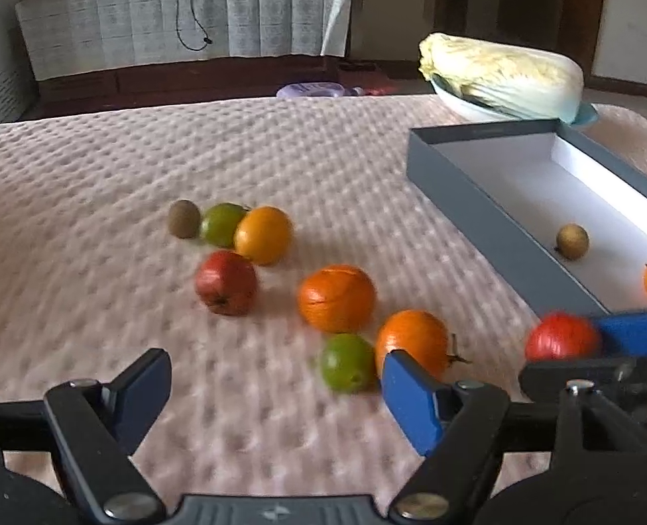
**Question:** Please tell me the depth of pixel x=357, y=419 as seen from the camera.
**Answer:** 21.8 centimeters.

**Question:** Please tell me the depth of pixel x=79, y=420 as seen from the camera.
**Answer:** 8.0 centimeters.

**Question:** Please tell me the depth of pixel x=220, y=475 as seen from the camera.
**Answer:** 19.0 centimeters.

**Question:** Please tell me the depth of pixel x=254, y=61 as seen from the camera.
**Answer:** 166.8 centimeters.

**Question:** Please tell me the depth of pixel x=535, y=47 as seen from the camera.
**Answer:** 286.7 centimeters.

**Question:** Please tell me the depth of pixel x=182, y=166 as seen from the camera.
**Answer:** 40.4 centimeters.

